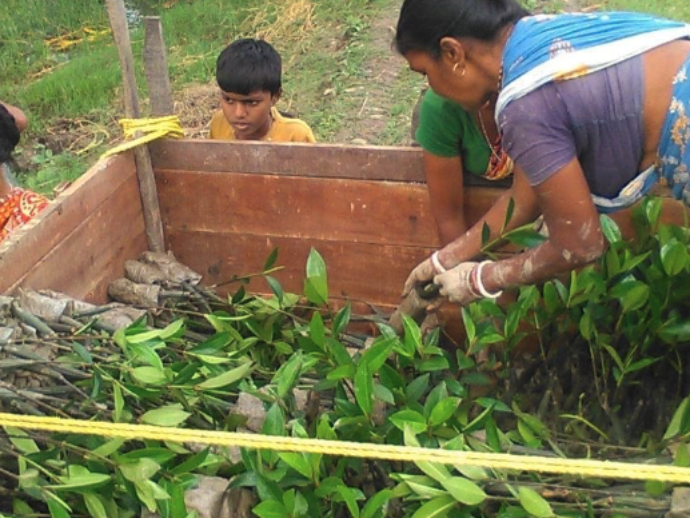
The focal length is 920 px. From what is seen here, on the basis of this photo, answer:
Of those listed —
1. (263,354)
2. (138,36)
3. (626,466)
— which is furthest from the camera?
(138,36)

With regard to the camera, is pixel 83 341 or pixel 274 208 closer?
pixel 83 341

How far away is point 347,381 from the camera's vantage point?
1.90 meters

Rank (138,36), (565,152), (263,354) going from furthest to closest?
(138,36) > (263,354) > (565,152)

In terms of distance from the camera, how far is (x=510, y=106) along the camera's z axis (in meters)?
1.71

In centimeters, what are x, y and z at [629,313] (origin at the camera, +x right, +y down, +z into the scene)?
(58, 11, 187)

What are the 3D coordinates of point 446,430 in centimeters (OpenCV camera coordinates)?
(19, 32, 175)

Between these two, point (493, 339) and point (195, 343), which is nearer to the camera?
point (493, 339)

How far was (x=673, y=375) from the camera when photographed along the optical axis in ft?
6.65

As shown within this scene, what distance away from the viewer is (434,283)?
203 cm

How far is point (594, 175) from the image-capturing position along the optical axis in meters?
1.81

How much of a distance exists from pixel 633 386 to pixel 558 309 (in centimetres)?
26

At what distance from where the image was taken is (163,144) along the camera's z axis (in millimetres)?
2687

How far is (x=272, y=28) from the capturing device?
6.33 metres

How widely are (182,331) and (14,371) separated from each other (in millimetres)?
473

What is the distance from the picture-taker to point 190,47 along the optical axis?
6.13 m

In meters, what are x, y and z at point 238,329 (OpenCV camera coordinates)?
(-0.27, 0.18, 2.34)

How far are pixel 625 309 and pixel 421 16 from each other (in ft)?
2.31

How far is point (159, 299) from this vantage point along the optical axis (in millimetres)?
2544

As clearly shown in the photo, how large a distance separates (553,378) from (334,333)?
0.49 m

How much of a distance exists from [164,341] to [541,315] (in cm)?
80

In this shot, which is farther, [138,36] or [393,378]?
[138,36]

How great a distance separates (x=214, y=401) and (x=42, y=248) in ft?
2.41
